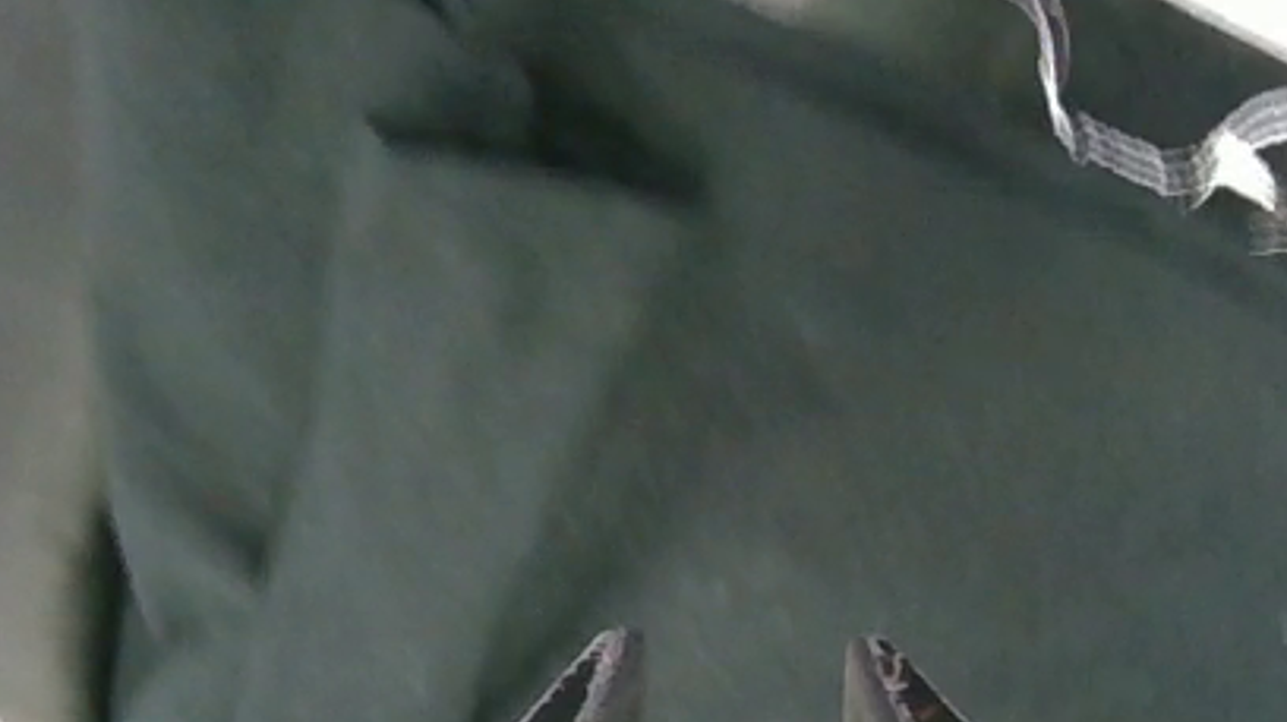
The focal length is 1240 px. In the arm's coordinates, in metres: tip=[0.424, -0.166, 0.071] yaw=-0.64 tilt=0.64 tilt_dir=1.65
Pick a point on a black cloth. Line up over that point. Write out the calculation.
Black cloth: pixel (544, 297)
Going straight down, the gripper lands at: (910, 492)
Error right in the image ≈ -0.067 m
Error up in the image ≈ 0.026 m
Image right, in the arm's axes = (cos(yaw), sin(yaw)) = (cos(-0.64), sin(-0.64)) = (0.802, -0.597)
Image up, in the arm's axes = (-sin(yaw), cos(yaw)) = (0.597, 0.802)
Move = error right * image right + error up * image up = -0.067 * (0.802, -0.597) + 0.026 * (0.597, 0.802) = (-0.038, 0.061) m
New position = tip + move = (0.424, -0.166) + (-0.038, 0.061) = (0.386, -0.105) m
Distance to move = sqrt((-0.038)^2 + 0.061^2) = 0.072 m
Already lined up (within 0.02 m)? 0.072 >= 0.02, so no
